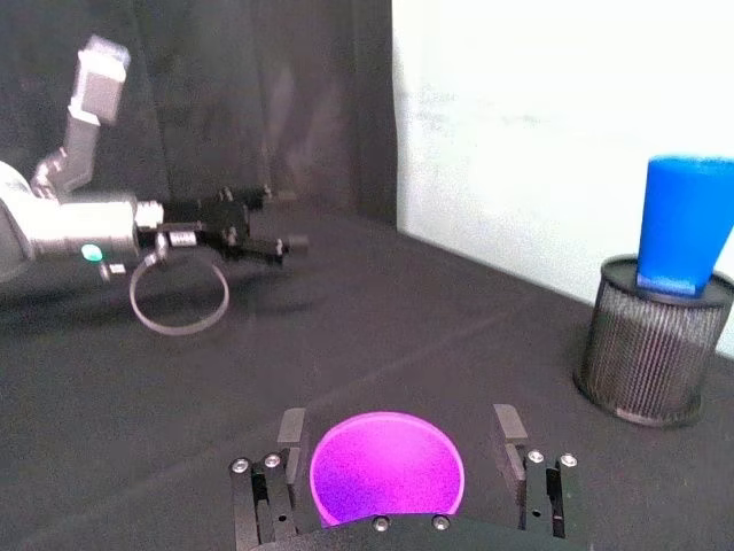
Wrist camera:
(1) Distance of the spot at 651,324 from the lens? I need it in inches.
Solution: 12 inches
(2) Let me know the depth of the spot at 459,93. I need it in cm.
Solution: 92 centimetres
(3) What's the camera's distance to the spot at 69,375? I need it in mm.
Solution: 382 millimetres
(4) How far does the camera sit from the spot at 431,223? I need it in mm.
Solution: 1088 millimetres
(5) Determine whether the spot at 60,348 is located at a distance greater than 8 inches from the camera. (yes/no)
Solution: yes
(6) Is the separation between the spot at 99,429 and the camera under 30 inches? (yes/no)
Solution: yes
